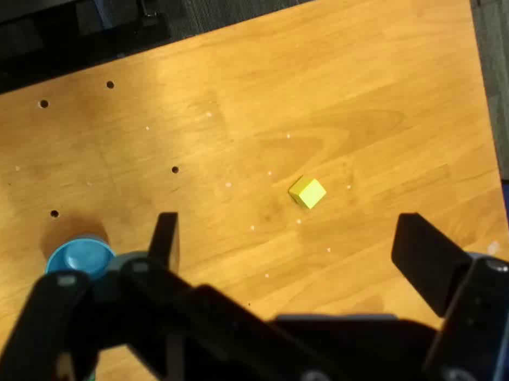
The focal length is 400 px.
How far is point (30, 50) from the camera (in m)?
1.142
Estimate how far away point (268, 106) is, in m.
0.553
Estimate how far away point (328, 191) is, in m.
0.591
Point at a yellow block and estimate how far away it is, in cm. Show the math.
Location: (308, 191)
Edge pixels: (296, 181), (318, 202)
Apparent size = √((318 - 296)² + (202 - 181)²) = 30 px
Physical size ≈ 4.3 cm
Distance from the camera = focal length · physical size / apparent size = 400 · 4.3 / 30 = 57.3 cm
